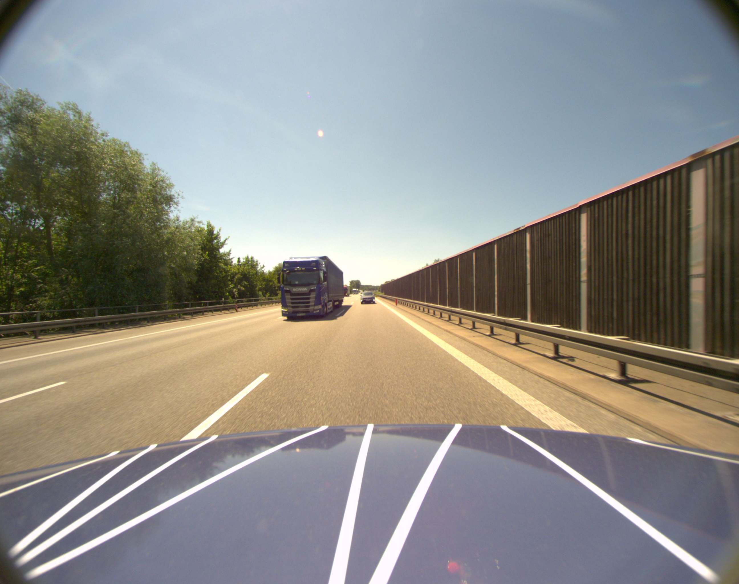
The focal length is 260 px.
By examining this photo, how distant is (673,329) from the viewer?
164 inches

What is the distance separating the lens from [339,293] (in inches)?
1001

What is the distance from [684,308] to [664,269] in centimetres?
72

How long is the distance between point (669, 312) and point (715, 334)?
644 millimetres

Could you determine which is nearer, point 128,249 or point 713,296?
point 713,296

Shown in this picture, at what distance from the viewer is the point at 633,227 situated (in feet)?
15.6

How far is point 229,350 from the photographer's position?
25.9 feet

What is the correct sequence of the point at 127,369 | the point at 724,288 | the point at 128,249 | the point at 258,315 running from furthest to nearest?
the point at 258,315 → the point at 128,249 → the point at 127,369 → the point at 724,288

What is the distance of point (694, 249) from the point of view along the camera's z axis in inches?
152

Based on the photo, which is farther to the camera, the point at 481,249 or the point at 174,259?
the point at 174,259

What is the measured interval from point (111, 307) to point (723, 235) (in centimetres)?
2679

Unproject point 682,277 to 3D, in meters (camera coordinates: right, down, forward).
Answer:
(4.81, -0.28, 4.01)

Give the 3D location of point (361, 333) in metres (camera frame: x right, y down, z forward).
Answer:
(-0.35, 1.51, 10.10)

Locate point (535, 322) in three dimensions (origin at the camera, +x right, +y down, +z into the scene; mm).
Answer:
(4795, 817, 7577)

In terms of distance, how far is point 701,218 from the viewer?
12.5ft

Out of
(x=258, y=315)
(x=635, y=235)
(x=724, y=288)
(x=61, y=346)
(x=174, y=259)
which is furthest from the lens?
(x=174, y=259)

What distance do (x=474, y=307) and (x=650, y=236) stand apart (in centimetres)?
730

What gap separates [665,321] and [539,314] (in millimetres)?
3104

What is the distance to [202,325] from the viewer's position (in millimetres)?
15222

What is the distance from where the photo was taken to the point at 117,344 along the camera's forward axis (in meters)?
9.88

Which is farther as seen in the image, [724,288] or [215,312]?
[215,312]

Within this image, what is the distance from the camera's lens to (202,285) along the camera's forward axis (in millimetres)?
26721

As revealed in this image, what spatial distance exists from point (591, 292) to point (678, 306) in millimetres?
1620
